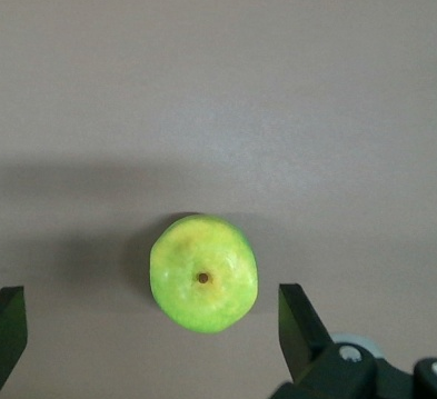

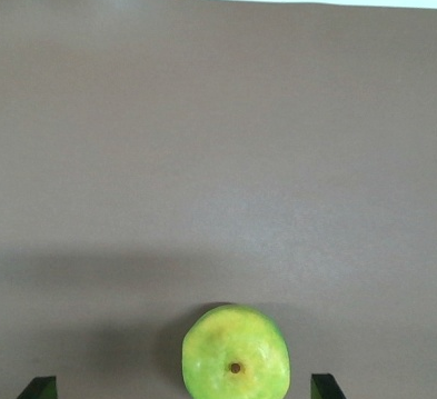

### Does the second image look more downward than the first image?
no

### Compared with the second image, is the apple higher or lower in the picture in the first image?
higher

